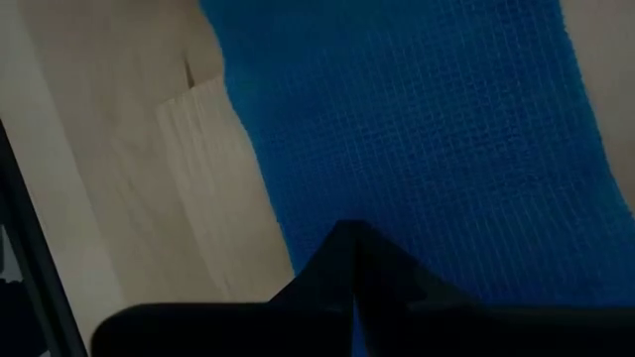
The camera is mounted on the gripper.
[request] pointing at the woven cloth at (427, 129): required horizontal and vertical move
Reply in plain English.
[reply] Move the gripper 0.9 inches to the right and 1.4 inches up.
